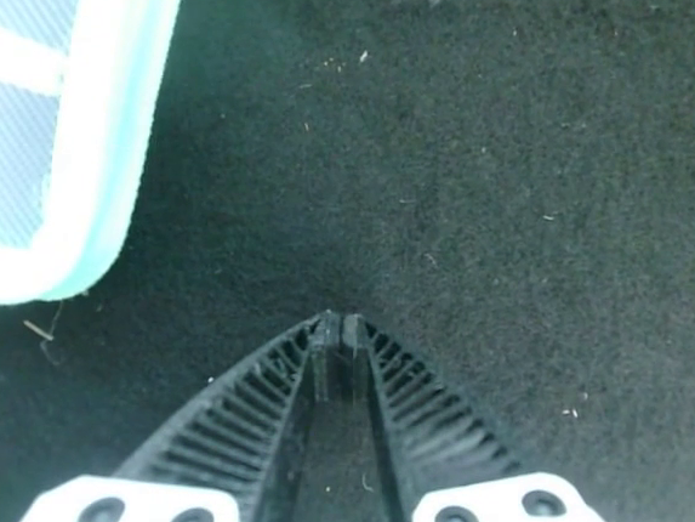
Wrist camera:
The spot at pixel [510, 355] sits 17cm from the camera.
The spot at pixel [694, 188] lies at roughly 16cm from the camera.
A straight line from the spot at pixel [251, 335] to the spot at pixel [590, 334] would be 10cm long.
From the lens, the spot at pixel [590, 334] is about 17cm away.
